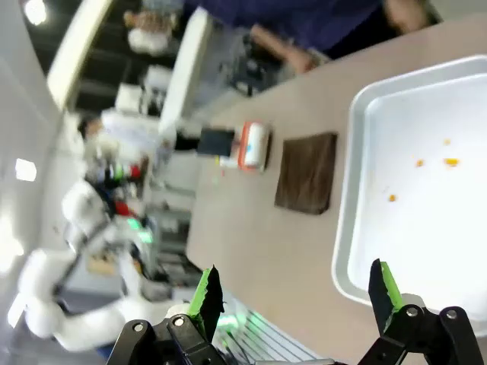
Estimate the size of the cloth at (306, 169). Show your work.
True span ≈ 15.6 cm
Opposite edges: (300, 211), (312, 136)
Apparent span = sqrt((312 - 300)^2 + (211 - 136)^2) = 76 px
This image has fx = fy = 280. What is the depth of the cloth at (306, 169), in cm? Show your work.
Depth = focal length * true span / apparent span = 280 * 15.6 / 76 = 57.5 cm
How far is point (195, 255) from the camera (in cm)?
99.8
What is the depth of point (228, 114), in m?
0.968
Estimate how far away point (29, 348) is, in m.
2.704
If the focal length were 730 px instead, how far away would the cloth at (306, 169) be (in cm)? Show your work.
Depth = focal length * true span / apparent span = 730 * 15.6 / 76 = 149.8 cm
